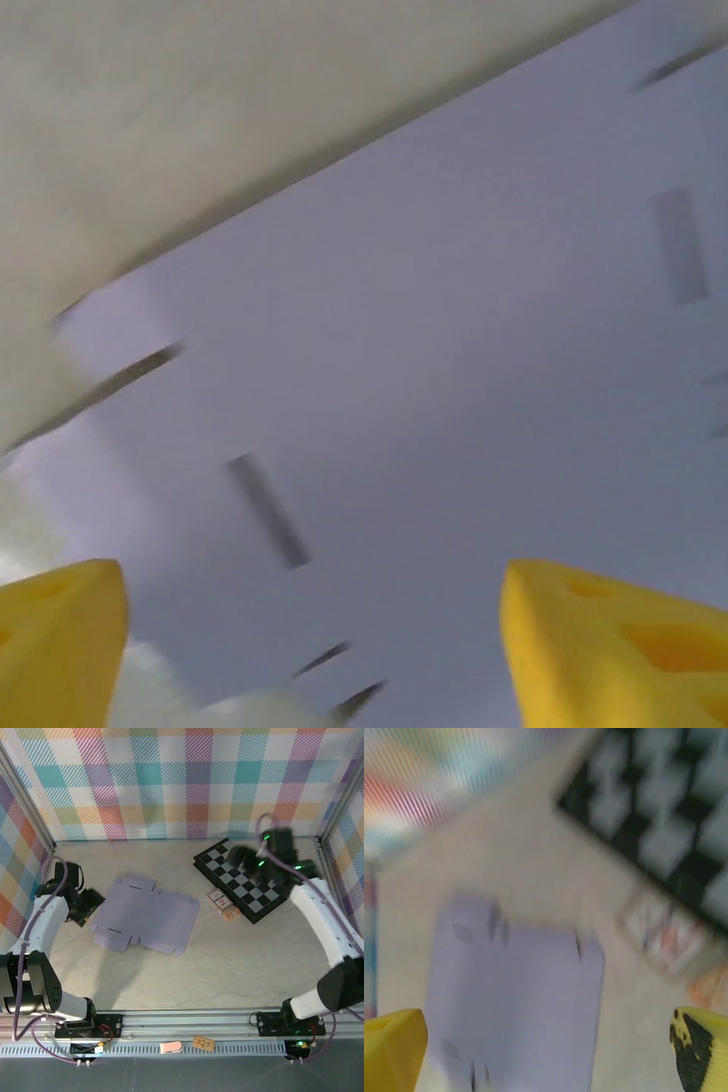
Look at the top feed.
Tell me the distance between the camera and the spot at (269, 259). Tell me briefly. Depth: 197 mm.
The spot at (587, 35) is how far from the camera? Tell me briefly. The depth is 228 mm.
From the camera, how far is the sheet at (439, 378)? Tell me briefly. Around 237 mm.
I want to know how far the spot at (55, 183) is from the camera. Tell me briefly. Somewhere near 166 mm.
